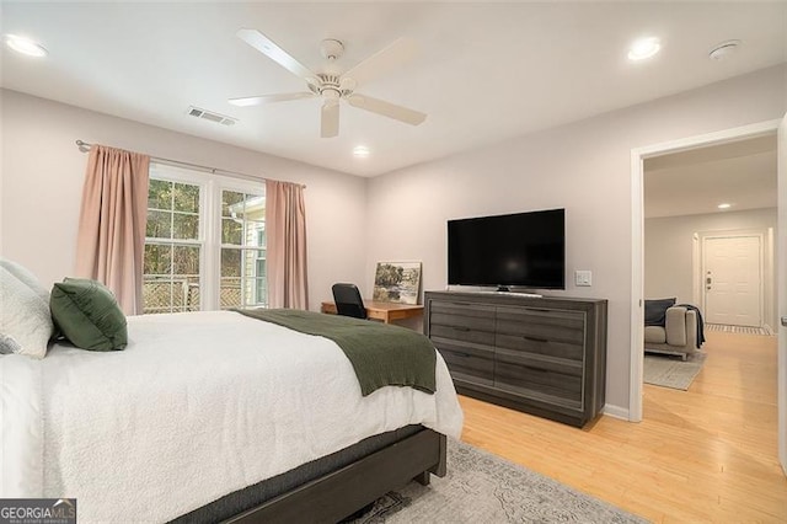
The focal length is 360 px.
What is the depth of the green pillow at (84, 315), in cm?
137.6
